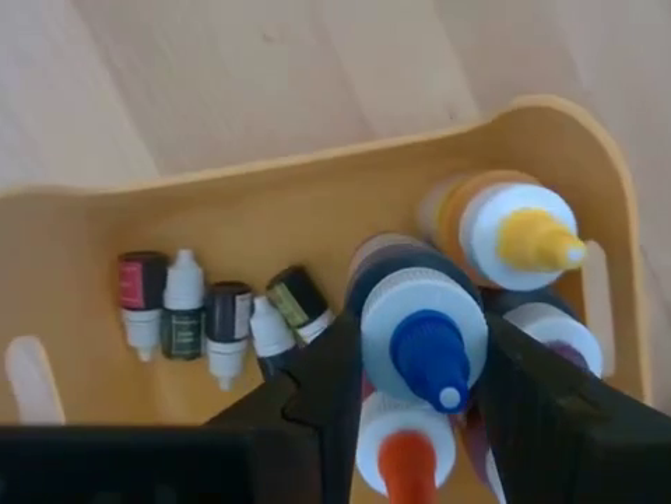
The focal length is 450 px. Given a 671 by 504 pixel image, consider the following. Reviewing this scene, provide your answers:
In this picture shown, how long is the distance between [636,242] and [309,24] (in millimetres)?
149

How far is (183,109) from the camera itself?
0.649 ft

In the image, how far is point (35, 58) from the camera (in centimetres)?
20.0

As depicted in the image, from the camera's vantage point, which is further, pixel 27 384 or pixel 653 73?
pixel 27 384

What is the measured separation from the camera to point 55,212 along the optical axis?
158mm

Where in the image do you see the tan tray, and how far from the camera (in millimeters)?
[56,252], 169 millimeters

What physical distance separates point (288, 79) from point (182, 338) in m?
0.118

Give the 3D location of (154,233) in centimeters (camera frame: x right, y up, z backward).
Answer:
(-7.8, 0.8, -20.5)

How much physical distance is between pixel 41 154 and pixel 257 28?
0.352 feet

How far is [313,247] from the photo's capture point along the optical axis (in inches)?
7.95

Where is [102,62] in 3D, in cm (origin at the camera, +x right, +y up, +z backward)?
(-9.7, 7.9, -19.8)

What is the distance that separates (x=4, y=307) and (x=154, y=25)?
0.122m

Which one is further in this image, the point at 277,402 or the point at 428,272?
the point at 428,272

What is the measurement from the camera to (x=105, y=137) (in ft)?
0.663

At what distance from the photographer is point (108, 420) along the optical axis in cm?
19.2

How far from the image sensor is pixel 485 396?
9.3cm

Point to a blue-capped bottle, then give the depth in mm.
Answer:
(411, 336), 83 mm

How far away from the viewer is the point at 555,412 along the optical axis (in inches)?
2.46
